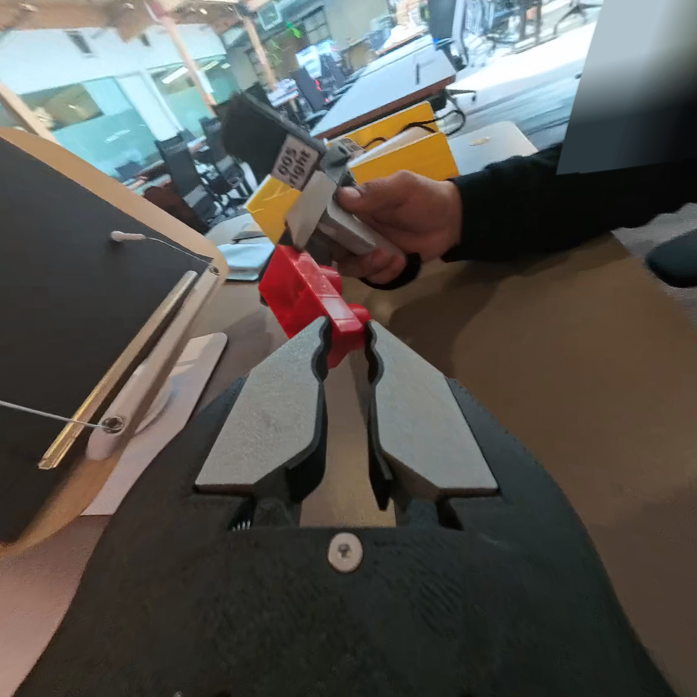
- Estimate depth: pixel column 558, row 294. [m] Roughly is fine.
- about 0.25 m
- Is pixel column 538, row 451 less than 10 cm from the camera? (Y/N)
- N
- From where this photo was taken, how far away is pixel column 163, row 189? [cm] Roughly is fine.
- about 231 cm
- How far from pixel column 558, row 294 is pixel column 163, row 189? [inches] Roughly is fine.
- about 114 in
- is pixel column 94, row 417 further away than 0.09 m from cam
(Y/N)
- Y
